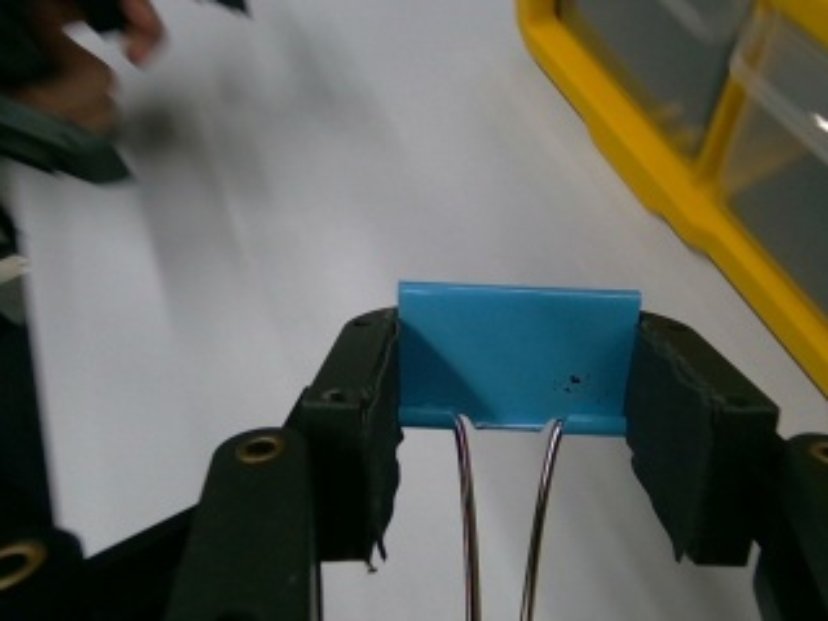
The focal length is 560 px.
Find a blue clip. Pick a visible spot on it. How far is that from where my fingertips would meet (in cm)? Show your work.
Where the fingertips would meet: at (502, 343), depth ≈ 11.2 cm
Blue clip: at (516, 353), depth ≈ 9.0 cm
Forward = object depth - fingertip depth = 9.0 - 11.2 = -2.2 cm
Right of the fingertips ≈ 0.1 cm
Down from the fingertips ≈ 0.0 cm
Total distance = sqrt(forward^2 + right^2 + down^2) = sqrt((-2.2)^2 + 0.1^2 + 0.0^2) = 2.2 cm
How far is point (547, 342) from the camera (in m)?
0.089
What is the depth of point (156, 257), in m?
0.283
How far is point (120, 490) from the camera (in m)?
0.232
